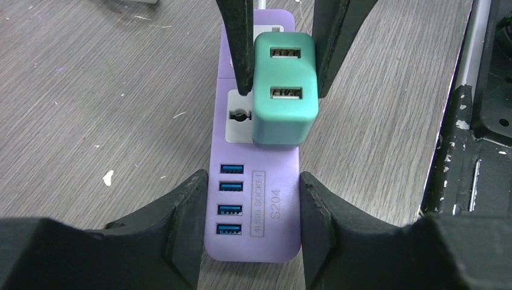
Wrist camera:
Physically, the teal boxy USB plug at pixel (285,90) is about five centimetres in length.
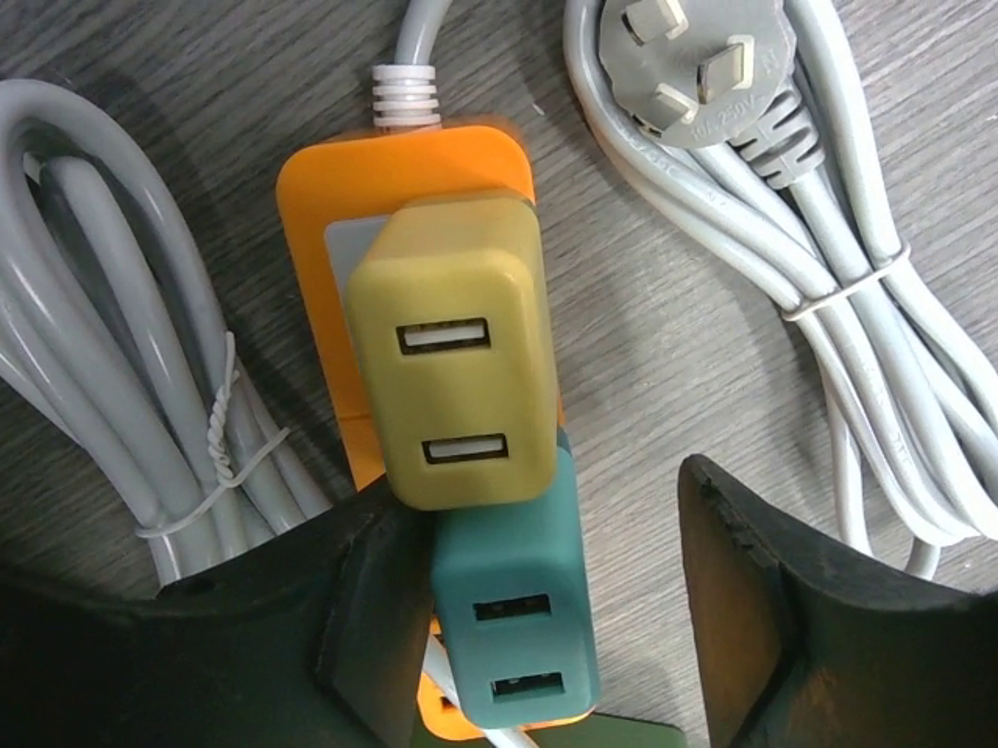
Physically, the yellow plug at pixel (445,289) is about five centimetres in length.
